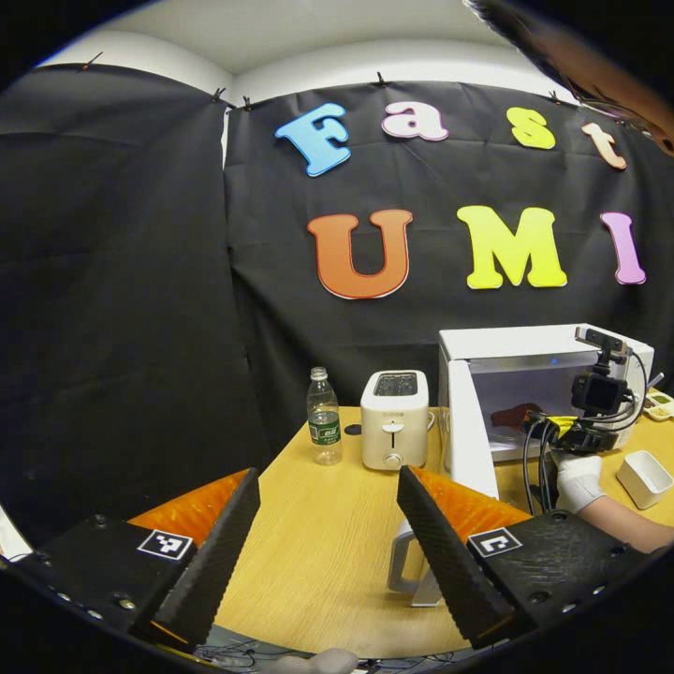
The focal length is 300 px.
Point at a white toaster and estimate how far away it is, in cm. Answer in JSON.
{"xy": [394, 418], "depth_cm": 46.7}
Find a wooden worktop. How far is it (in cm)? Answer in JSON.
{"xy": [319, 543], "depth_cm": 32.4}
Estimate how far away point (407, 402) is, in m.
0.473
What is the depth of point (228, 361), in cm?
80.9
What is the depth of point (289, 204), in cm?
81.3
